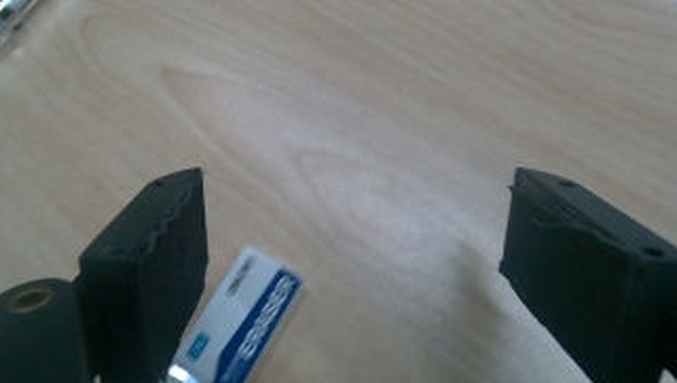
[request] From the camera, how far is the spot at (415, 221), in metres?
[reply] 0.128 m
[request] Given the spot at (159, 339) and the spot at (89, 204), return the one farther from the camera.
[reply] the spot at (89, 204)
[request] What distance separates the spot at (614, 329) from the camera, in metres?
[reply] 0.069 m
[request] Work out how far the spot at (235, 244) is from the camera's viewpoint. (in metres)
[reply] 0.127 m
[request] distance from camera to the spot at (195, 87), in metres?
[reply] 0.148 m
[request] Check: the spot at (267, 115) nearer than 0.29 m to camera? True or false?
[reply] true
